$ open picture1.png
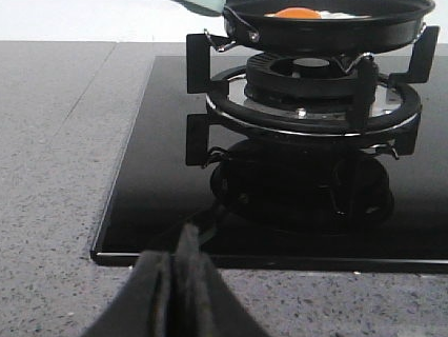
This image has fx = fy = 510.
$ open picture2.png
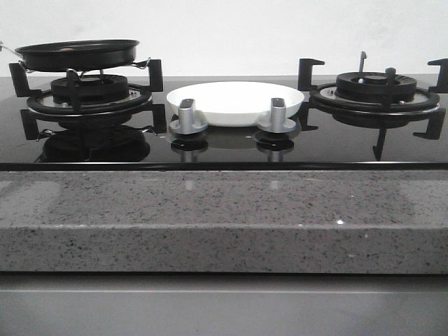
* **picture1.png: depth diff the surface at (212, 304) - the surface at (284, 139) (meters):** -0.288
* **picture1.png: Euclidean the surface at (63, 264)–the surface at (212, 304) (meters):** 0.168
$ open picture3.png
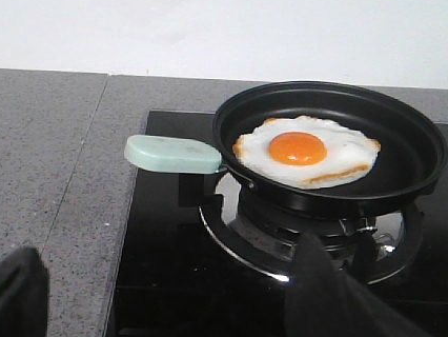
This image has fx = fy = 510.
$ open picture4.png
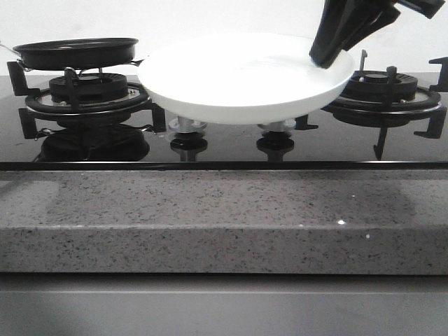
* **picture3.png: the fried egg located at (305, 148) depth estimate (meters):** 0.386
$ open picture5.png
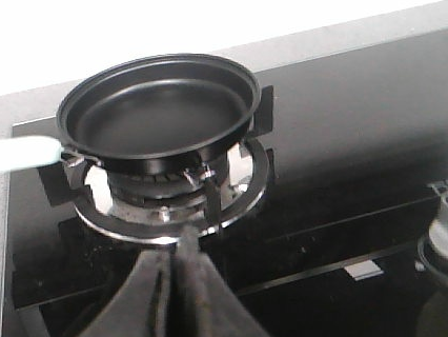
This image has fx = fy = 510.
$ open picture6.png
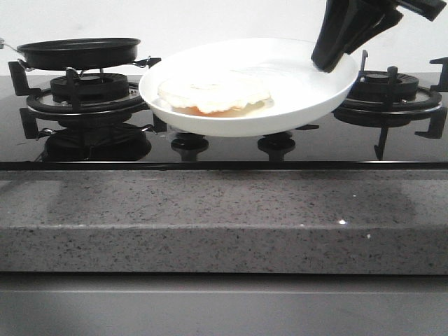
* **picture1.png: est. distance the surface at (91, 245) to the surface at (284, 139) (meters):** 0.177
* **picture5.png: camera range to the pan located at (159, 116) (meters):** 0.451
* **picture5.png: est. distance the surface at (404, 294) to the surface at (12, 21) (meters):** 0.522
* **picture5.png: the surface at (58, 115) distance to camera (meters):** 0.405
